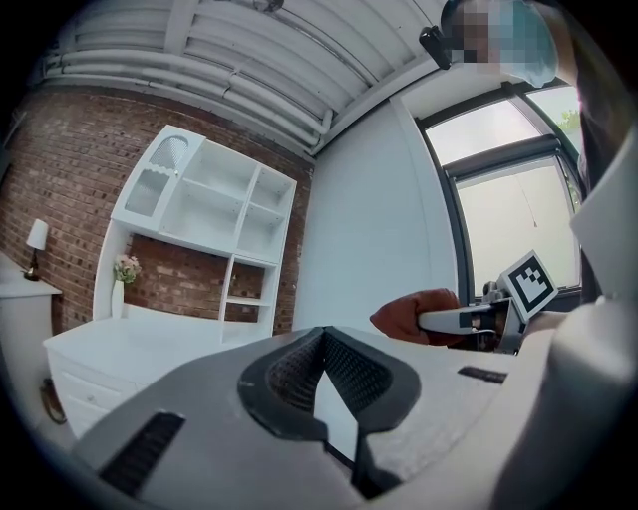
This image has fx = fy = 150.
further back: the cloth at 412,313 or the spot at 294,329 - The spot at 294,329
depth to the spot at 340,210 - 111.8 centimeters
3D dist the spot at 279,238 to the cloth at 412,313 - 91.9 centimeters
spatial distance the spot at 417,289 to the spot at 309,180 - 153.7 centimeters
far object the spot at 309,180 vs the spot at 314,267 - The spot at 309,180
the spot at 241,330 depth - 90.9 centimeters
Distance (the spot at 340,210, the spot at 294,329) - 105.3 centimeters
